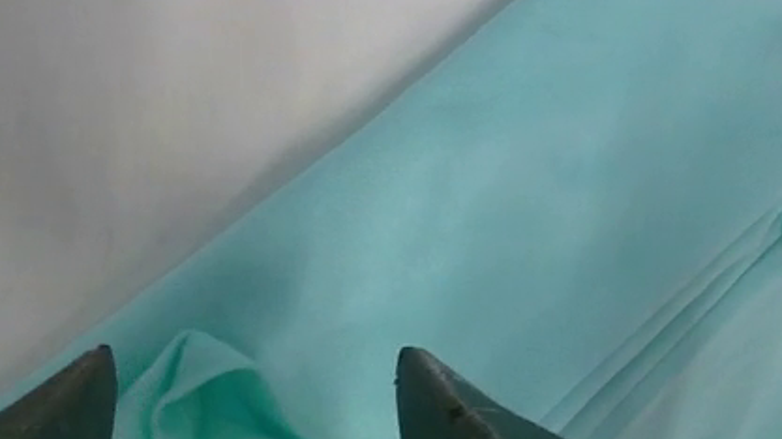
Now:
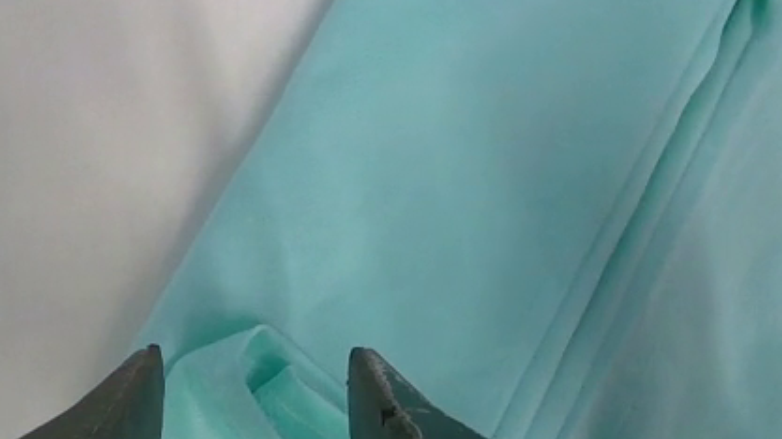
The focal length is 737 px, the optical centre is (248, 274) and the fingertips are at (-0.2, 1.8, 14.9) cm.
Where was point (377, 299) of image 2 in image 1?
[405, 331]
